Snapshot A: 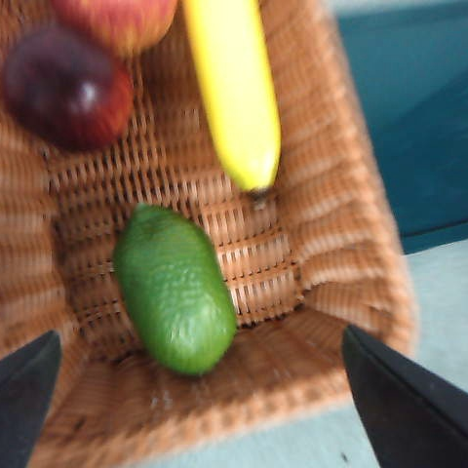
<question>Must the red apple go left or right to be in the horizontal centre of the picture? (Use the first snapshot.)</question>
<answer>Right.</answer>
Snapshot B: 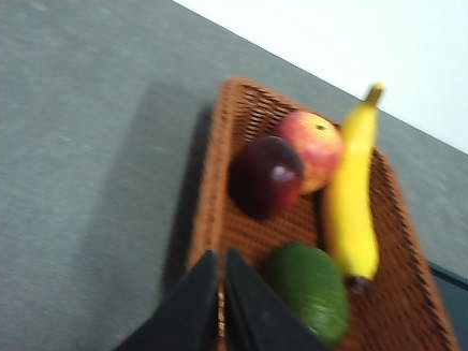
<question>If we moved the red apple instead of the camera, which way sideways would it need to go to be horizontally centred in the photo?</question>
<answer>Left.</answer>
